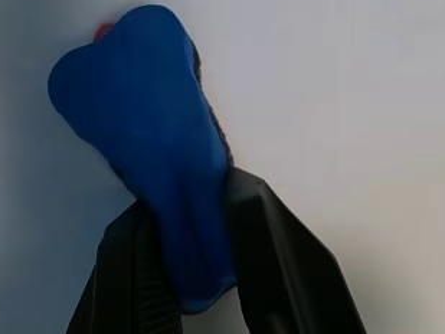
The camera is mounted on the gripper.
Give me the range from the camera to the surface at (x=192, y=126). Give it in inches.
5.1 in
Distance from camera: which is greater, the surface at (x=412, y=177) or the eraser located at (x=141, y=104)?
The surface at (x=412, y=177)
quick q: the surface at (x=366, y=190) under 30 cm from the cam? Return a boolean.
True
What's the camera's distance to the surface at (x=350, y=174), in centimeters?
15.8 cm
